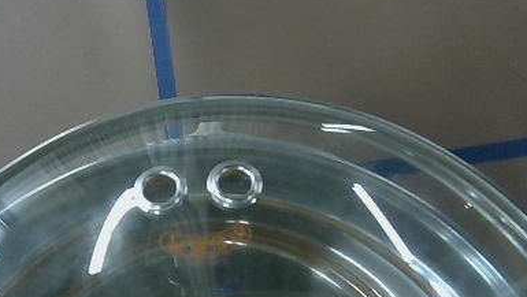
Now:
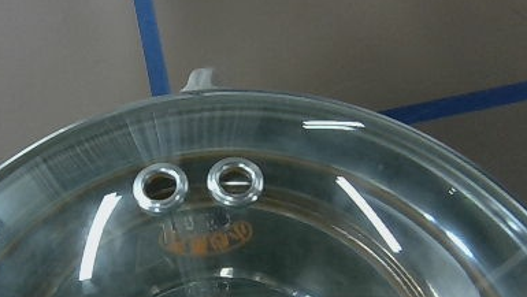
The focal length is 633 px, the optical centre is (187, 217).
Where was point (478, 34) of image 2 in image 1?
[477, 92]
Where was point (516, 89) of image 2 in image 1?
[512, 146]
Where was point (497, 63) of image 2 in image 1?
[494, 120]
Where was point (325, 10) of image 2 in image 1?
[332, 60]
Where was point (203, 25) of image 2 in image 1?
[215, 68]
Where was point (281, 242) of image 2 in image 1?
[279, 283]
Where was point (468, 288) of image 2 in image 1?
out of view
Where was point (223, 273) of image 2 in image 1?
out of view
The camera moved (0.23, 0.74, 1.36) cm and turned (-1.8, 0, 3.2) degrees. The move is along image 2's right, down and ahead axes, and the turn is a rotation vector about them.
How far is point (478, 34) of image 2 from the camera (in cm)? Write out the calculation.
Match in image 1: (477, 92)
Lens distortion: small
Without the rotation = (477, 92) rotated by (1.8, 0, -3.2) degrees = (471, 55)
Parallax in y = 55 - 34 = 21 px
Pixels from centre = 55 - 217 = -162 px
Depth = (focal length * move down - pixels from centre * move ahead) / parallax = (633 * 0.74 - (-162) * 1.36) / 21 = (468.42 - (-220.32)) / 21 = 688.74 / 21 = 32.8 cm
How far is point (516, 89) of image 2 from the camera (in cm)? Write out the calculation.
Match in image 1: (512, 146)
Lens distortion: small
Without the rotation = (512, 146) rotated by (1.8, 0, -3.2) degrees = (508, 108)
Parallax in y = 108 - 89 = 19 px
Pixels from centre = 108 - 217 = -109 px
Depth = (focal length * move down - pixels from centre * move ahead) / parallax = (633 * 0.74 - (-109) * 1.36) / 19 = (468.42 - (-148.24)) / 19 = 616.66 / 19 = 32.5 cm
